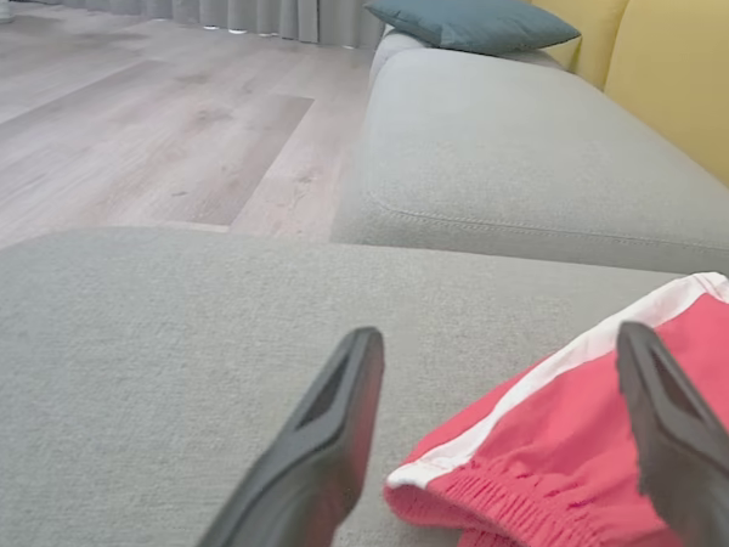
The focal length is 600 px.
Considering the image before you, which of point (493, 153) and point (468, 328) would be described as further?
point (493, 153)

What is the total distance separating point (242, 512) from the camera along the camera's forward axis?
71 millimetres

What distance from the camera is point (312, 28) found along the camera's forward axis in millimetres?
3648

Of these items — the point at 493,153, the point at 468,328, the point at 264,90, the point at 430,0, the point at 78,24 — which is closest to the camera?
the point at 468,328

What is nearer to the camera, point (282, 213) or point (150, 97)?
point (282, 213)

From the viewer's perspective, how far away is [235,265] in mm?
440

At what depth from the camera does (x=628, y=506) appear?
171mm

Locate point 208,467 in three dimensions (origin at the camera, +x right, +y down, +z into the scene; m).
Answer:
(-0.064, 0.082, 0.267)

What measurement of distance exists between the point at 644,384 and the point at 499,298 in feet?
1.06

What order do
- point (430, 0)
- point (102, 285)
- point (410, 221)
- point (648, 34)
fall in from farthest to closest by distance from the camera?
1. point (430, 0)
2. point (648, 34)
3. point (410, 221)
4. point (102, 285)

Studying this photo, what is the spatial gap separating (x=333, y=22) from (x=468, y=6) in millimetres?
2131

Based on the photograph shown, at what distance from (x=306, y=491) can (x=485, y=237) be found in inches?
22.89

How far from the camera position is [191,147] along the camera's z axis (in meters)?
1.78

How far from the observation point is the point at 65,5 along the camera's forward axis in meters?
3.76

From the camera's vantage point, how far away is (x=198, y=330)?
361 millimetres

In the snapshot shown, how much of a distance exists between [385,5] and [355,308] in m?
1.68

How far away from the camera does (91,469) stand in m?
0.27

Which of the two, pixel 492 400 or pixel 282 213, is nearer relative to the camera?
pixel 492 400

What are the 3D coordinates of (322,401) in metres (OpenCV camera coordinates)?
(-0.006, 0.019, 0.091)

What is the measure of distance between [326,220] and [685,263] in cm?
90.7

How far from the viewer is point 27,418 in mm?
296

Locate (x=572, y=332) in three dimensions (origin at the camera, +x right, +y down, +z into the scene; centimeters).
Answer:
(13.1, 3.7, 36.1)

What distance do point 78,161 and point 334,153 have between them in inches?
25.81
